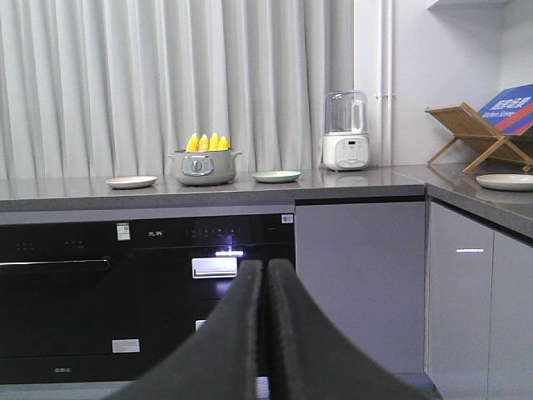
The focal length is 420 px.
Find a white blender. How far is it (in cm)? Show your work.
Position in the image: (346, 143)
Opposite edges: (346, 91), (346, 169)
Apparent size = 169 − 91 = 78 px
Physical size ≈ 34.4 cm
Depth = focal length × physical size / apparent size = 420 × 34.4 / 78 = 185.2 cm
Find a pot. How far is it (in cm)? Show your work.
Position in the image: (196, 168)
Opposite edges: (173, 168), (235, 167)
Apparent size = √((235 − 173)² + (168 − 167)²) = 62 px
Physical size ≈ 23.7 cm
Depth = focal length × physical size / apparent size = 420 × 23.7 / 62 = 160.5 cm
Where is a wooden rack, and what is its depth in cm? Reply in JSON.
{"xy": [511, 149], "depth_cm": 149.3}
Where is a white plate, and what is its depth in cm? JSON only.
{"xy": [127, 182], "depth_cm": 159.1}
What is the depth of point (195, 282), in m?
1.528
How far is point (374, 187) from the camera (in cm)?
138.1
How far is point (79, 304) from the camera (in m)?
1.533
